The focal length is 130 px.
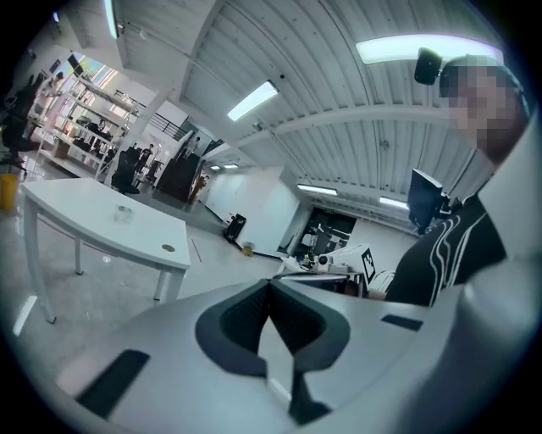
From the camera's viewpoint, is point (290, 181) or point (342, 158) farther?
point (290, 181)

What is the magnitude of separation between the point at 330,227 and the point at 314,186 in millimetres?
2050

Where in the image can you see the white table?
(92, 223)

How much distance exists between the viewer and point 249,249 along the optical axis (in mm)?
3427

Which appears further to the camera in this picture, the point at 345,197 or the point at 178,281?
the point at 345,197

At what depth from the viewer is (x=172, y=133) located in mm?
5567

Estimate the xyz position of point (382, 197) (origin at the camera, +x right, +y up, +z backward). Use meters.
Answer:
(2.201, 0.374, -2.047)

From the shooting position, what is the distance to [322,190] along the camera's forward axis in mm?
3002

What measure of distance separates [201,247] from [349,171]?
11.723 feet

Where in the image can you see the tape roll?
[124, 214]

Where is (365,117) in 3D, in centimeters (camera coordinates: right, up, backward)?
(113.7, 120.0, -109.6)

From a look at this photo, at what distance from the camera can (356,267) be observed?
15.9 cm

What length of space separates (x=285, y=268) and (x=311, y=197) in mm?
3833

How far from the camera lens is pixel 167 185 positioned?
4.04 metres

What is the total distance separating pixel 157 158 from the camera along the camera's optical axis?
16.246 feet

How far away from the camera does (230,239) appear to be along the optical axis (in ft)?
12.13

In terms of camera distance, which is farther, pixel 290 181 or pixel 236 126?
pixel 290 181

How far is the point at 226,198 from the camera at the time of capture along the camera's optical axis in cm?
495.7

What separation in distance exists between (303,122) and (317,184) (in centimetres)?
203.4
